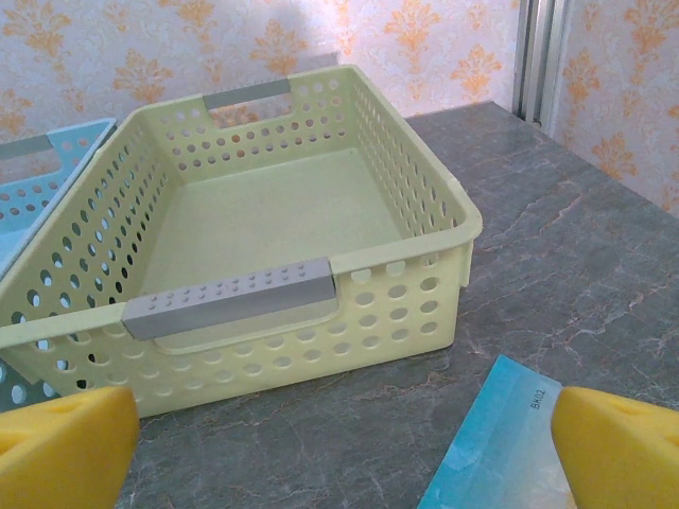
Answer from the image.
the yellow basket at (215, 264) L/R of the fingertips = left
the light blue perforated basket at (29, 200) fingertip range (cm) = 42
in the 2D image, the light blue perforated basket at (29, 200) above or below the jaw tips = above
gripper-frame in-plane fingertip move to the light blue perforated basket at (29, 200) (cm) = left 30 / down 5
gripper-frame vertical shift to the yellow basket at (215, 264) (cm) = down 7
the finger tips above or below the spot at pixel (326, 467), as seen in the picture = above
